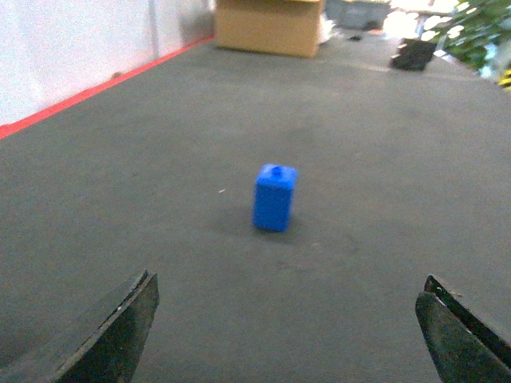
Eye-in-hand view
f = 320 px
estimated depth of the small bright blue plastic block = 381 mm.
